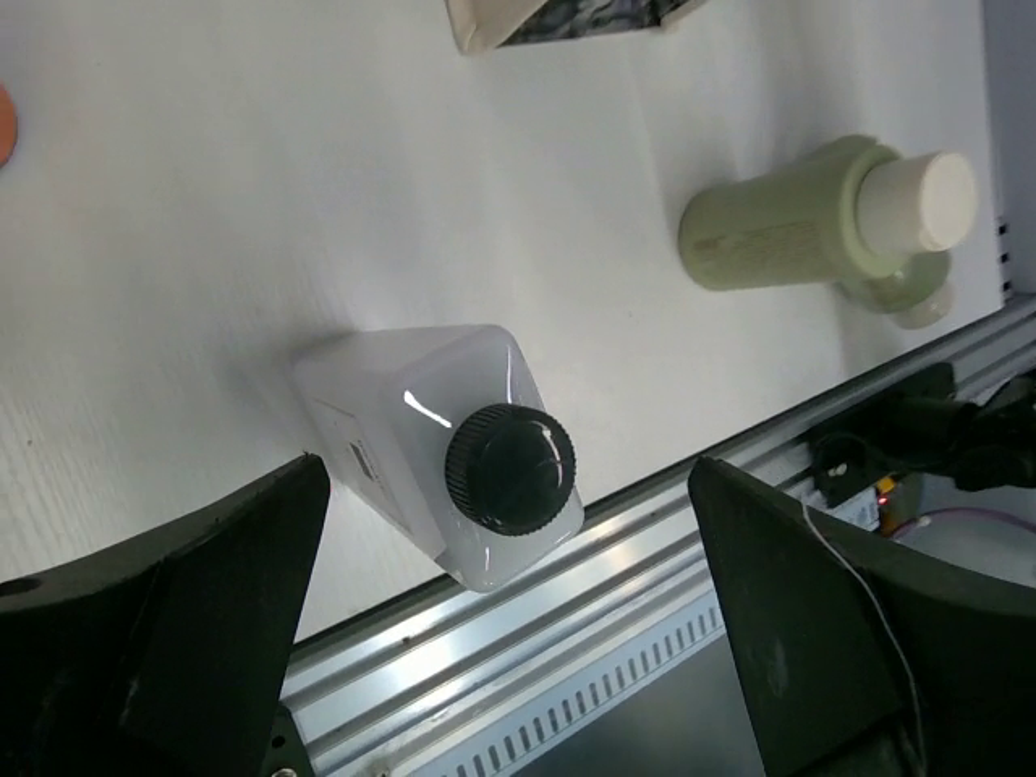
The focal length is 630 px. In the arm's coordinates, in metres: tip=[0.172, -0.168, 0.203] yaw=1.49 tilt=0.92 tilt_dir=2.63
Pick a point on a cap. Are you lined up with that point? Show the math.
Cap: at (509, 454)
Spot straight below the gripper: (483, 465)
Gap right in the picture ≈ 0.008 m
Gap up in the picture ≈ 0.003 m
Picture right, in the arm's axes = (cos(yaw), sin(yaw)) = (cos(1.49), sin(1.49)) = (0.081, 0.997)
Picture up, in the arm's axes = (-sin(yaw), cos(yaw)) = (-0.997, 0.081)
Move = gap right × picture right + gap up × picture up = 0.008 × (0.081, 0.997) + 0.003 × (-0.997, 0.081) = (-0.002, 0.008) m
New position = tip + move = (0.172, -0.168) + (-0.002, 0.008) = (0.170, -0.160) m
Distance to move = √((-0.002)² + 0.008²) = 0.008 m
Lined up (within 0.02 m)? 0.008 < 0.02, so yes
